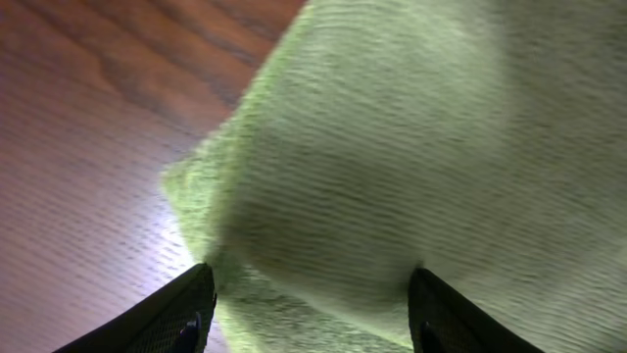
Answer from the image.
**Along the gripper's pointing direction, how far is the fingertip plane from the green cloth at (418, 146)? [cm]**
Estimated 3.7 centimeters.

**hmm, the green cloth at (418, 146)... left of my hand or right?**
For the green cloth at (418, 146), it's right.

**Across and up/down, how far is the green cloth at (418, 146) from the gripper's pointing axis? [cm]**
Shift 3.9 centimeters to the right and 3.3 centimeters up.

